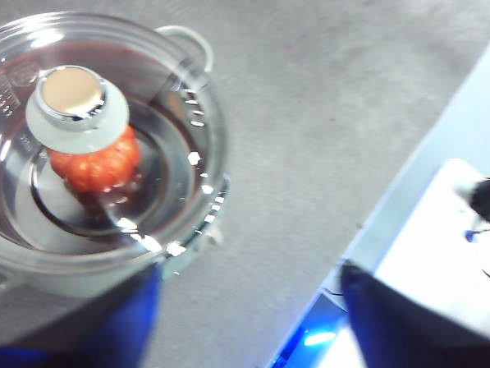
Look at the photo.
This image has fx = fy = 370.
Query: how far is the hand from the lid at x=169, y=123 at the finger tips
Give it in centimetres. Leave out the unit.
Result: 32.9
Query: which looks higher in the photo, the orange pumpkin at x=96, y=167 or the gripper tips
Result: the orange pumpkin at x=96, y=167
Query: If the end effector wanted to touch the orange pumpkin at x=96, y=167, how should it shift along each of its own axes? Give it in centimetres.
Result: 14.3 to the left; 2.5 down; 22.2 forward
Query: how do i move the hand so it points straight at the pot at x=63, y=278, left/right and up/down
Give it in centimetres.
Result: 14.2 to the left; 8.7 down
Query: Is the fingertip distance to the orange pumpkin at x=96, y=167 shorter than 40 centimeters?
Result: yes
